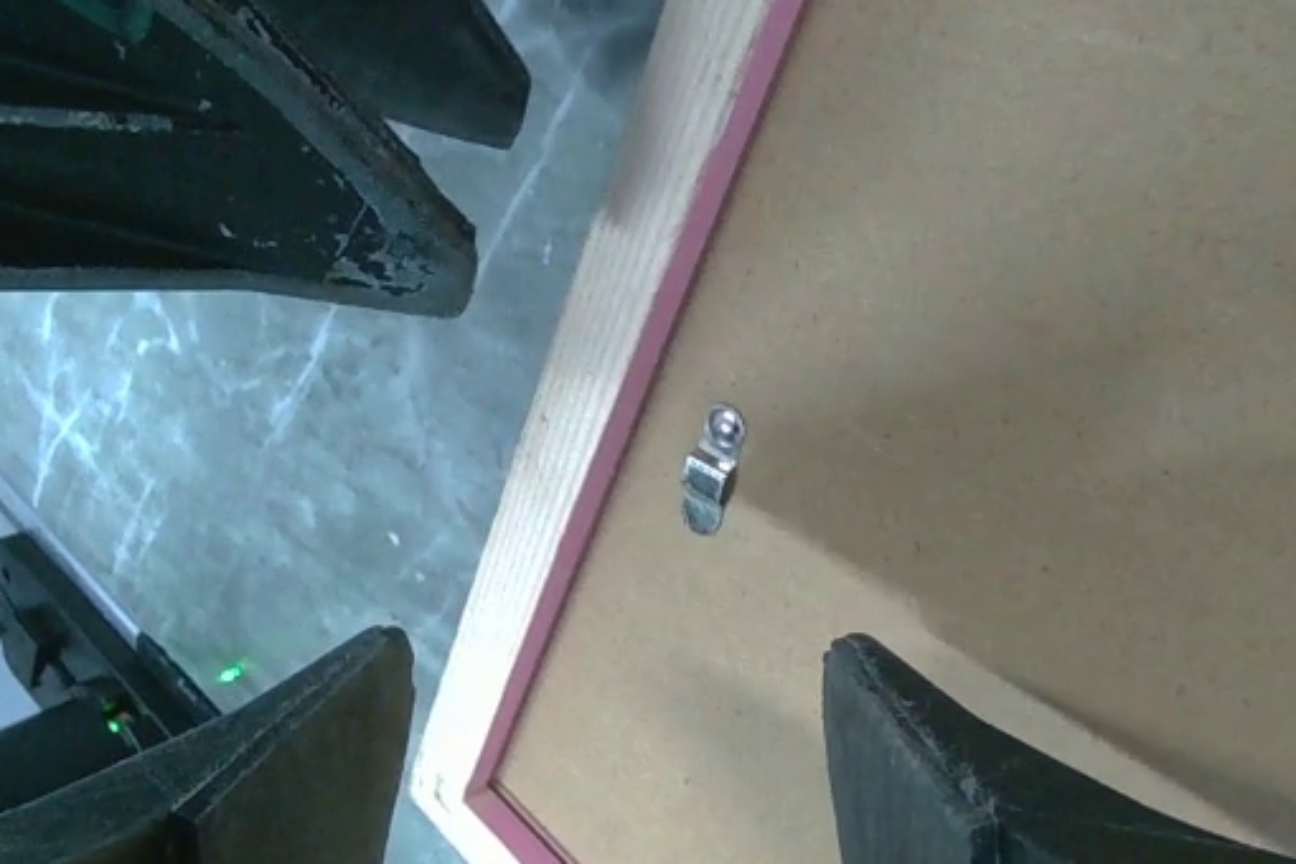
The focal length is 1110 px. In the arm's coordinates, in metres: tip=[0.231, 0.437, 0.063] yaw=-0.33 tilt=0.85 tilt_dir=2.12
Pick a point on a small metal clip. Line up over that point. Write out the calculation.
Small metal clip: pixel (710, 463)
Spot straight below the gripper: (780, 568)
Gap right in the picture ≈ -0.013 m
Gap up in the picture ≈ 0.014 m
Picture right, in the arm's axes = (cos(yaw), sin(yaw)) = (cos(-0.33), sin(-0.33)) = (0.946, -0.324)
Picture up, in the arm's axes = (-sin(yaw), cos(yaw)) = (0.324, 0.946)
Move = gap right × picture right + gap up × picture up = -0.013 × (0.946, -0.324) + 0.014 × (0.324, 0.946) = (-0.008, 0.017) m
Goal = tip + move = (0.231, 0.437) + (-0.008, 0.017) = (0.223, 0.454) m
Length of the move = √((-0.008)² + 0.017²) = 0.019 m
Already lined up (within 0.02 m)? 0.019 < 0.02, so yes
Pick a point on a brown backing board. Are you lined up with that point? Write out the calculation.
Brown backing board: pixel (1198, 329)
Spot straight below the gripper: (780, 568)
Gap right in the picture ≈ 0.056 m
Gap up in the picture ≈ 0.046 m
Picture right, in the arm's axes = (cos(yaw), sin(yaw)) = (cos(-0.33), sin(-0.33)) = (0.946, -0.324)
Picture up, in the arm's axes = (-sin(yaw), cos(yaw)) = (0.324, 0.946)
Move = gap right × picture right + gap up × picture up = 0.056 × (0.946, -0.324) + 0.046 × (0.324, 0.946) = (0.068, 0.025) m
Goal = tip + move = (0.231, 0.437) + (0.068, 0.025) = (0.299, 0.462) m
Length of the move = √(0.068² + 0.025²) = 0.072 m
Lined up (within 0.02 m)? 0.072 ≥ 0.02, so no
